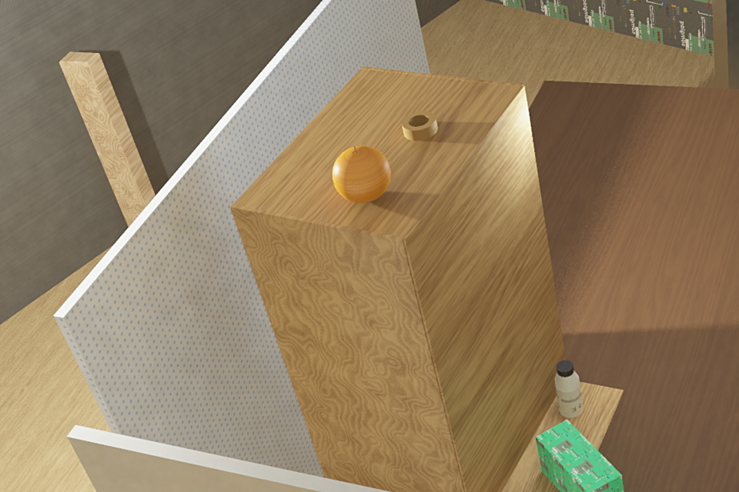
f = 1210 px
**Question:** From this vantage point, how far off is the bottle near column 568, row 390? Reply in plain English.
**Answer:** Close to 7.0 ft.

**Question:** the spot at column 156, row 113 further than 20 ft from cam
Return a boolean.
**Answer:** false

**Question:** Estimate the extra distance from the camera to the spot at column 34, row 490 compared with the spot at column 197, row 257. Reply in plain English.
**Answer:** About 4.0 ft.

